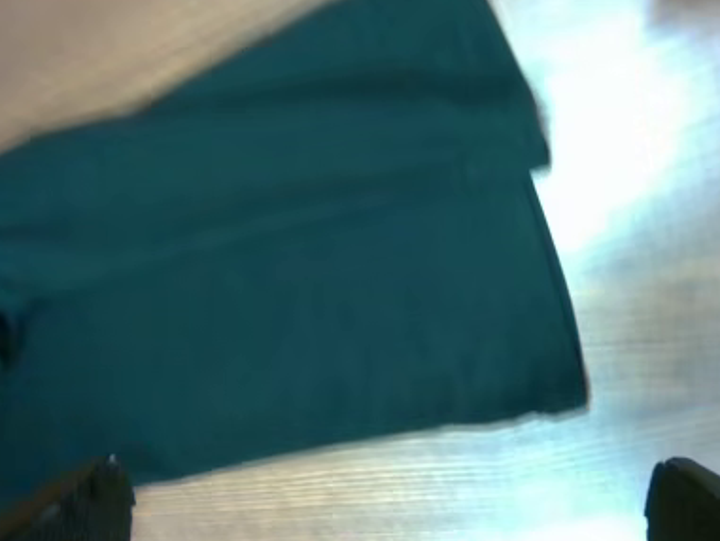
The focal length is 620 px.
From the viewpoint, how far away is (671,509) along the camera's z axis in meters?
0.085

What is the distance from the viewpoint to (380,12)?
14.26 inches

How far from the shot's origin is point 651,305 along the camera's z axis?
31.9 centimetres

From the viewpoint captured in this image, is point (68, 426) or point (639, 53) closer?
point (639, 53)

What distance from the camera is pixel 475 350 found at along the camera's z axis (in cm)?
35.8

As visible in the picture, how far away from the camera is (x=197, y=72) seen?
1.362 ft

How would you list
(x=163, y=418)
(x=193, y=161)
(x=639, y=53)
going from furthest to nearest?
(x=163, y=418), (x=193, y=161), (x=639, y=53)

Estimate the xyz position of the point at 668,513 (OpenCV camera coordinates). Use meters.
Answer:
(0.045, 0.035, 0.087)

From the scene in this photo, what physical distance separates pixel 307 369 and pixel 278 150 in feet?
0.468

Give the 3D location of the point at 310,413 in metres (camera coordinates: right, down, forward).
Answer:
(-0.032, 0.093, 0.405)

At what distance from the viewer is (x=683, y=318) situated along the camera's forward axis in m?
0.314

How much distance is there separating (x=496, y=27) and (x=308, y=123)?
125 millimetres

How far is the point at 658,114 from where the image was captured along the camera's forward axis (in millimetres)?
309

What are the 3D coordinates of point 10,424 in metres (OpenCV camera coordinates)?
(-0.286, 0.126, 0.513)

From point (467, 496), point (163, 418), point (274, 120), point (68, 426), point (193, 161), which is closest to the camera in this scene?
point (467, 496)

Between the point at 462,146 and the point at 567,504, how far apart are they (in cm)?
21.3

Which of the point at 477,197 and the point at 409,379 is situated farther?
the point at 409,379

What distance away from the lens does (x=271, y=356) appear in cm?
41.3

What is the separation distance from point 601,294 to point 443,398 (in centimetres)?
11.1

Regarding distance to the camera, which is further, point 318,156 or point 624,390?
point 318,156

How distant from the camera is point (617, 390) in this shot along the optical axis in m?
0.330

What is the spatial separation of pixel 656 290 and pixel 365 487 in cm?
21.5

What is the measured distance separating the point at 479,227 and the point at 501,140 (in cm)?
5.0
